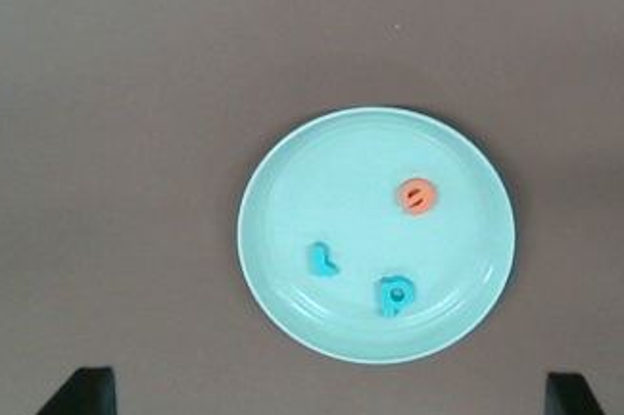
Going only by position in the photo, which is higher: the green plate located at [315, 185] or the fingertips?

the green plate located at [315, 185]

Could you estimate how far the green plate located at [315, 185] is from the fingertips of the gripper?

383 millimeters

